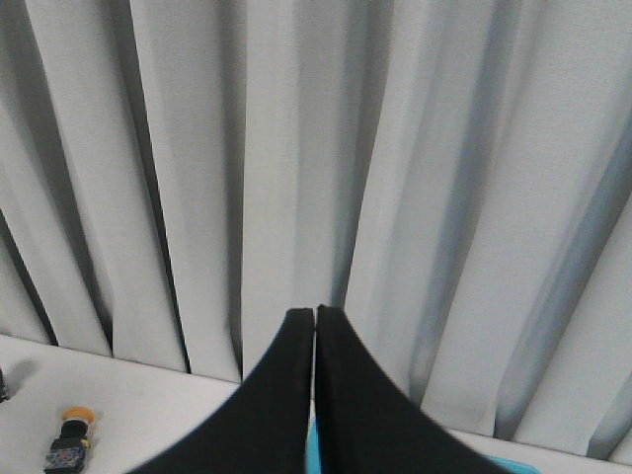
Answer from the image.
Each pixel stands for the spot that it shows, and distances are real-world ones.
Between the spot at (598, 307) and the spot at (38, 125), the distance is 24.4 inches.
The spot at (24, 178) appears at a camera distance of 21.5 inches.
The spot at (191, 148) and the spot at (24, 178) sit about 8.3 inches from each other.
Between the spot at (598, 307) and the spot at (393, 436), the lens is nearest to the spot at (393, 436).
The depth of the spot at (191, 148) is 19.2 inches.
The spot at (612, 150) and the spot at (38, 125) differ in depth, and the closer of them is the spot at (612, 150).
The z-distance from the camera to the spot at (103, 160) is 20.1 inches.
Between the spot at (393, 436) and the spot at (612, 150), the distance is 17.5 inches.
